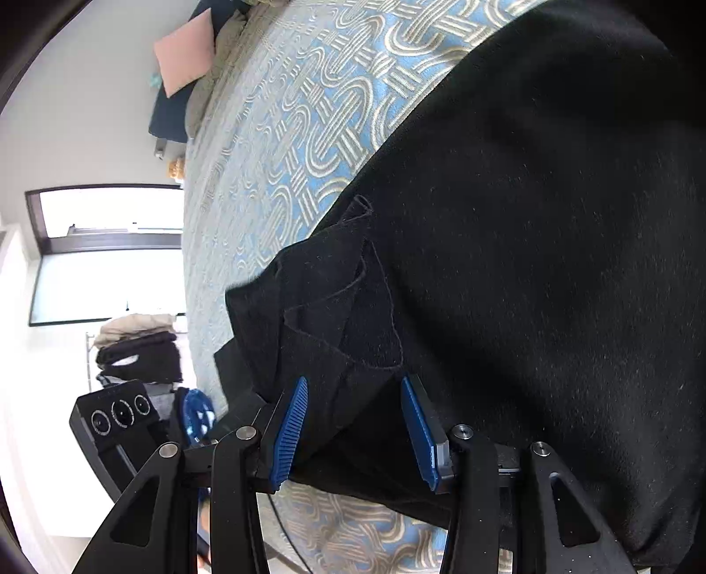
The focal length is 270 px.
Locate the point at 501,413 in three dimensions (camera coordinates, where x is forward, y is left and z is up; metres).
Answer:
(0.098, -0.064, -0.045)

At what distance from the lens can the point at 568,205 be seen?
75 mm

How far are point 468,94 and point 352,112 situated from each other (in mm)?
104

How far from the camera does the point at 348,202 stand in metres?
0.158

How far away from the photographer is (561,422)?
78mm

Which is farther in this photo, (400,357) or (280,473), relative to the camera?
(400,357)

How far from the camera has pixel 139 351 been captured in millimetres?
1196

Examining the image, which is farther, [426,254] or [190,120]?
[190,120]

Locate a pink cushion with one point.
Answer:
(185, 48)

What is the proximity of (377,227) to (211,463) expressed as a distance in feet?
0.435

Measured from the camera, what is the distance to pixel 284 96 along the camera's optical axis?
263 millimetres

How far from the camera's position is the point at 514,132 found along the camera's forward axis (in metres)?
0.086

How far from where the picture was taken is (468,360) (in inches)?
4.30

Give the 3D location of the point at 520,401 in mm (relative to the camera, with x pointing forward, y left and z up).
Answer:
(93, -70, -39)

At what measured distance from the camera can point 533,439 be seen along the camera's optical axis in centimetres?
8.5

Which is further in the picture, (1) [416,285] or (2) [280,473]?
(1) [416,285]

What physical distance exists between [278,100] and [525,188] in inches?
13.63

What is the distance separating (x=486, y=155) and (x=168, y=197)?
2.711 meters

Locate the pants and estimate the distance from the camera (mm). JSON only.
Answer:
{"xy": [551, 243], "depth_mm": 83}
